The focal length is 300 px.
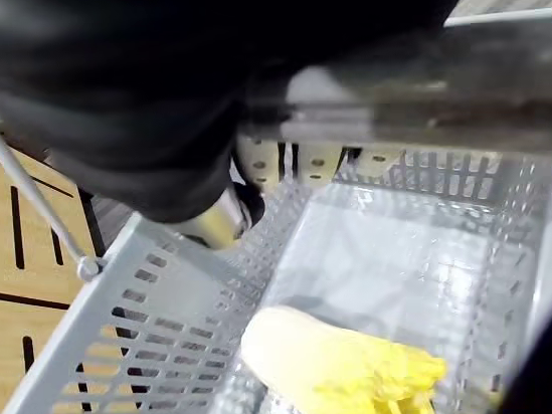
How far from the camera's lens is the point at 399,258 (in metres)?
0.31

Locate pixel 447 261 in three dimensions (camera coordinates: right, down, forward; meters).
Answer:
(0.165, 0.053, 0.294)

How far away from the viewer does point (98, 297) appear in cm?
19.2

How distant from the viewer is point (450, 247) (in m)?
0.30

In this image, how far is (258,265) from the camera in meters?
0.33

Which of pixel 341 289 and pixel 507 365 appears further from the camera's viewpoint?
pixel 341 289

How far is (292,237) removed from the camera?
374 millimetres

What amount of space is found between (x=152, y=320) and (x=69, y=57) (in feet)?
0.74

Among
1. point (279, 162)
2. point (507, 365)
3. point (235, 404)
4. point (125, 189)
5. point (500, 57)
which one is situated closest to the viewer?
point (500, 57)

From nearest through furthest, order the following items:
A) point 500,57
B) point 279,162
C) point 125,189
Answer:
point 500,57
point 125,189
point 279,162

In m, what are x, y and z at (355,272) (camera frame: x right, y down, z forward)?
(0.085, 0.070, 0.325)

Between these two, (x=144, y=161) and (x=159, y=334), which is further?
(x=159, y=334)

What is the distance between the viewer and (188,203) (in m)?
0.08

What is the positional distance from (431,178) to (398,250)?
81 millimetres

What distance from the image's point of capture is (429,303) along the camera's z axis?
0.926ft

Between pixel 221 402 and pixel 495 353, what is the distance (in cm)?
24.5

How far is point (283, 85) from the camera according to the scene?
67 mm

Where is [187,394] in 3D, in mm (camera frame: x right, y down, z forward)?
(-81, 171, 272)

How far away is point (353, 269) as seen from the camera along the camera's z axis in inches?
12.87

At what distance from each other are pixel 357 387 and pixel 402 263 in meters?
0.14

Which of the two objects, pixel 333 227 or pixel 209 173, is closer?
pixel 209 173

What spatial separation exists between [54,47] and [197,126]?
25mm

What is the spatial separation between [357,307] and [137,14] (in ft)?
1.02
